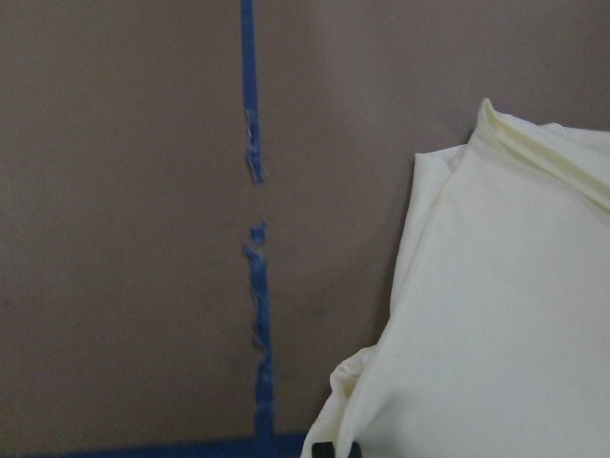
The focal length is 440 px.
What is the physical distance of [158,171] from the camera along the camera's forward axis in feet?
0.954

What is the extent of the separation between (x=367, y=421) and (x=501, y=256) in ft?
0.398

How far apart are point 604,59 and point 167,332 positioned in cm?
35.7

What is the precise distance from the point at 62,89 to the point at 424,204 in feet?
0.902

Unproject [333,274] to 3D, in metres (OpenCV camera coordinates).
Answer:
(0.016, 0.024, 0.252)

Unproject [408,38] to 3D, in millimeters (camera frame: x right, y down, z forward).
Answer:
(79, -148, 341)

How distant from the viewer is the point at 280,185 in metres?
0.282

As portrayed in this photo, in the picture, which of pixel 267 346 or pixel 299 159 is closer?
pixel 267 346

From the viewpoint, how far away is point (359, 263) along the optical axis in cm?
25.4

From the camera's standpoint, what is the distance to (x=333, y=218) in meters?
0.269

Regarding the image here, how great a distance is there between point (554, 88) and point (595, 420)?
0.724 feet

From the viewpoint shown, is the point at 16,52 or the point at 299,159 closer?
the point at 299,159

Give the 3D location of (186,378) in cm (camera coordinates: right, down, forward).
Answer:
(-6.1, 7.6, 22.8)

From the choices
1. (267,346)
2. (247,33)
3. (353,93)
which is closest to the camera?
(267,346)

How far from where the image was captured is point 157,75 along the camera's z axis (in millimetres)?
332

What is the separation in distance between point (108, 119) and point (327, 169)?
161 mm

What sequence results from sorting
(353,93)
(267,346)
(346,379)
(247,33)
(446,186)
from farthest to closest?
(247,33)
(353,93)
(446,186)
(267,346)
(346,379)

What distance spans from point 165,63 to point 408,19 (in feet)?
0.633

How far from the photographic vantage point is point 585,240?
253 millimetres

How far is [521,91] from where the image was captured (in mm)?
312

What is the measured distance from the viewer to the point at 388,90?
317 mm

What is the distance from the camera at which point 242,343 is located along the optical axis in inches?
9.27

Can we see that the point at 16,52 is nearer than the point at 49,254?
No
